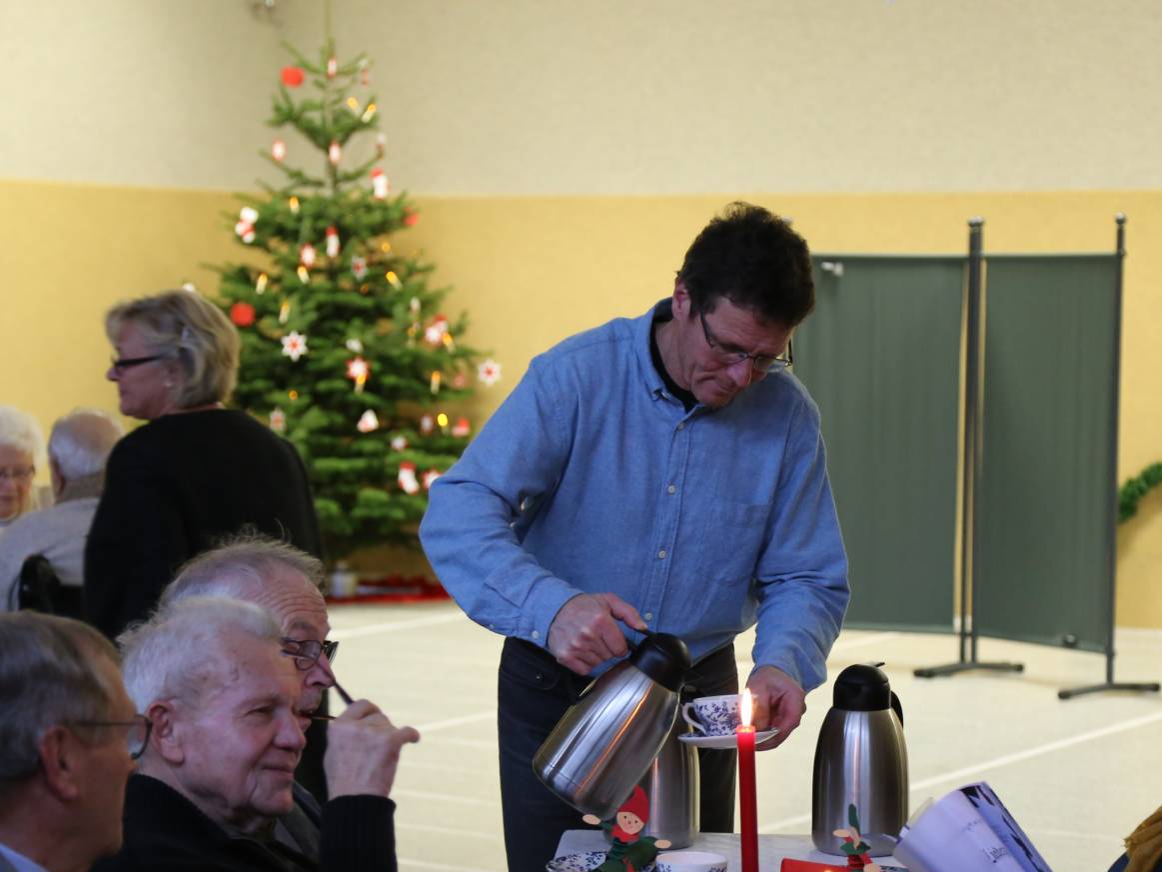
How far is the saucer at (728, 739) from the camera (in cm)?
262.5
